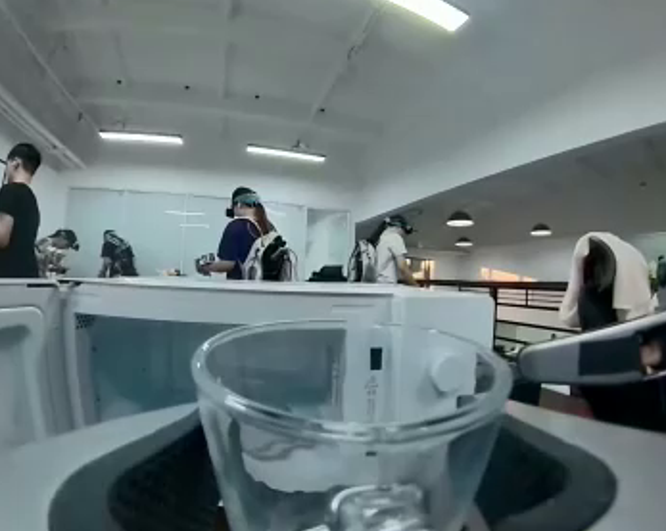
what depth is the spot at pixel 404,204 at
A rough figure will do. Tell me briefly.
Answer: Close to 4.6m.
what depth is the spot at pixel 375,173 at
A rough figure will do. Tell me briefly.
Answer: Close to 5.4m.
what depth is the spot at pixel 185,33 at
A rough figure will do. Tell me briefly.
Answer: Close to 2.8m.
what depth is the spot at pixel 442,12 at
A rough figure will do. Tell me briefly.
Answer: Close to 1.6m.
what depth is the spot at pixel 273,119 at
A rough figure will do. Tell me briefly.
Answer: Close to 4.7m.
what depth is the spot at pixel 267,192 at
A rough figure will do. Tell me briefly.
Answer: Close to 5.4m.
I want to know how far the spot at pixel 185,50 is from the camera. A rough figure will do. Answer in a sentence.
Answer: The spot at pixel 185,50 sits about 3.1m away.
